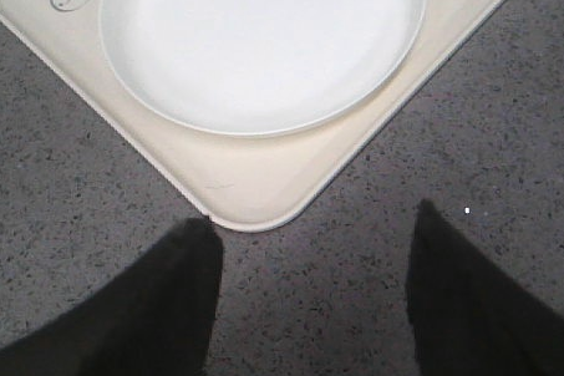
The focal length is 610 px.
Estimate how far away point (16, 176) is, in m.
0.32
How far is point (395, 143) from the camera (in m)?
0.31
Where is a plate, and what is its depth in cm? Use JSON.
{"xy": [265, 3], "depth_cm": 35.9}
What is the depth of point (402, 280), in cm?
27.8
